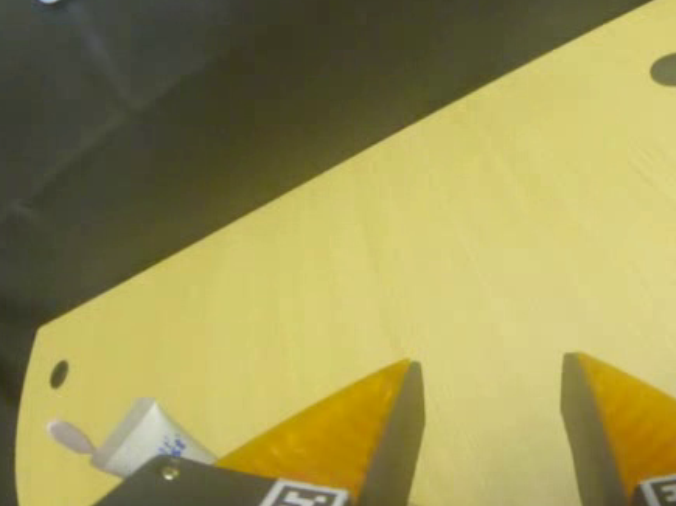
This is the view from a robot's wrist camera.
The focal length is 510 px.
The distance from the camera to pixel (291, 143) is 53.4 cm.
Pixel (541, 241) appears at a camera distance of 29.2 cm.
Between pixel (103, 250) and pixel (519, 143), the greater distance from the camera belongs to pixel (103, 250).
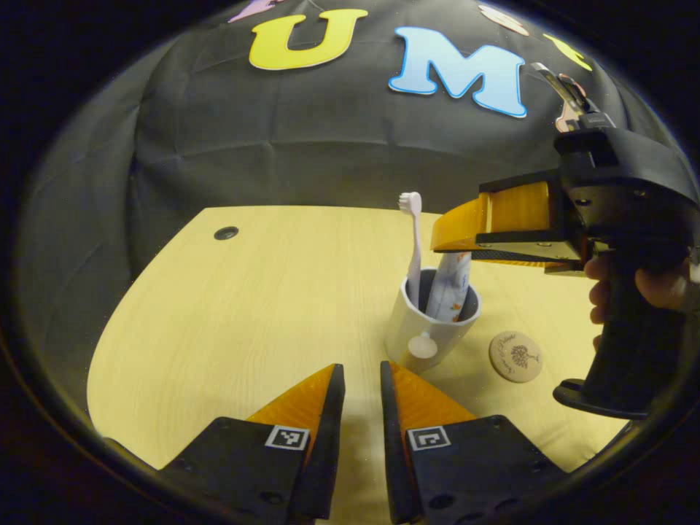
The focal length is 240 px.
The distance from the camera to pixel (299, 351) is 25.5 cm.
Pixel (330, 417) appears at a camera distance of 8.1 cm.
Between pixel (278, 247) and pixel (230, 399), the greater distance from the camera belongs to pixel (278, 247).
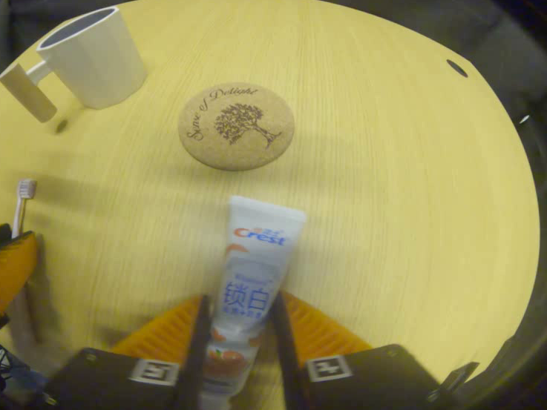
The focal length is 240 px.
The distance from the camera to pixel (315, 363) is 6.3 cm.
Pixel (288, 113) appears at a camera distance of 15.9 cm.
